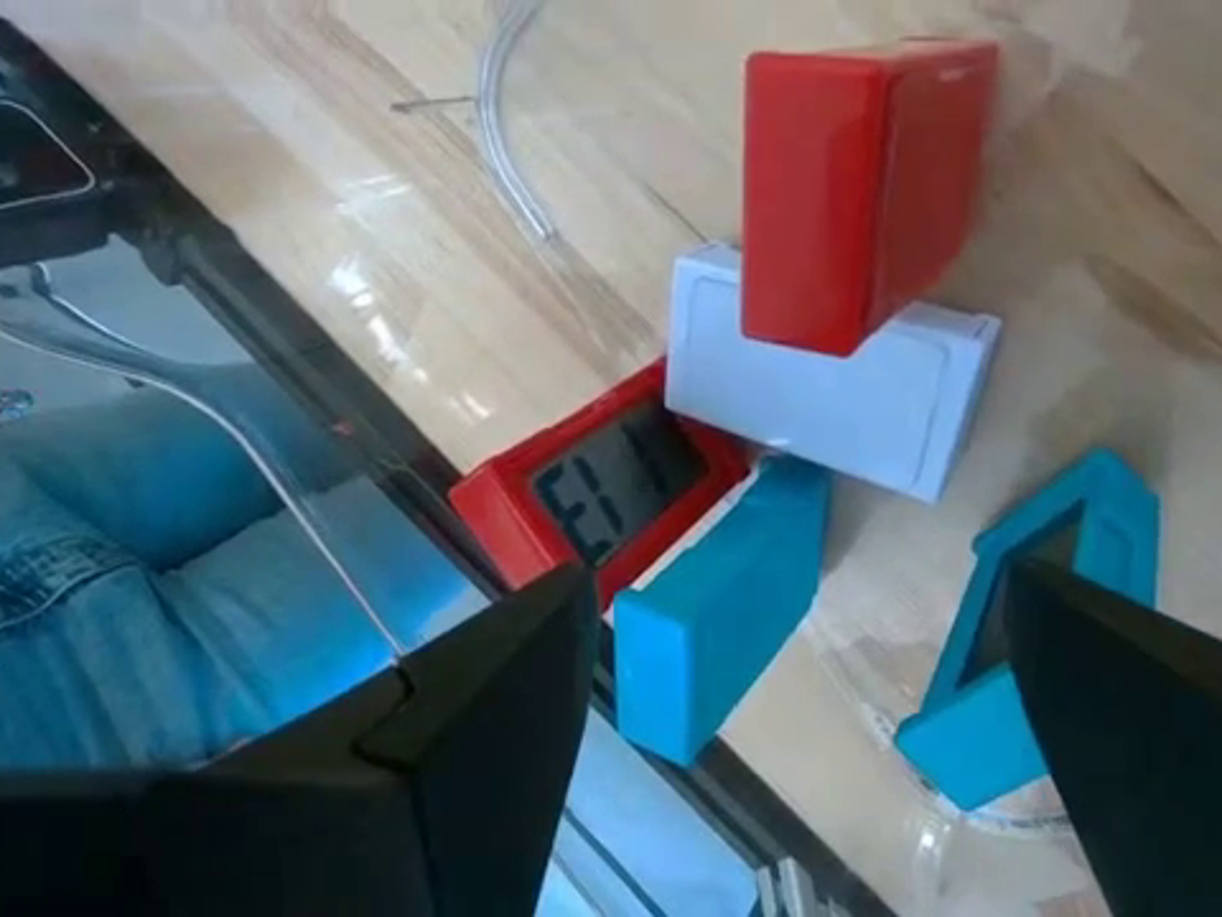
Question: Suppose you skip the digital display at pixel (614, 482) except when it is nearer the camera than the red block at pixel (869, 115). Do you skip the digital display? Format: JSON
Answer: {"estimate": "yes"}

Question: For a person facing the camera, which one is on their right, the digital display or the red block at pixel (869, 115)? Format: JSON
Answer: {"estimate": "the digital display"}

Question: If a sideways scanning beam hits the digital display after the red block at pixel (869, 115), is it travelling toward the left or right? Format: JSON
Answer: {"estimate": "left"}

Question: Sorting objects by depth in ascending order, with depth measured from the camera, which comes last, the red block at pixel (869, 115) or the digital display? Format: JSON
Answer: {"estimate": "the digital display"}

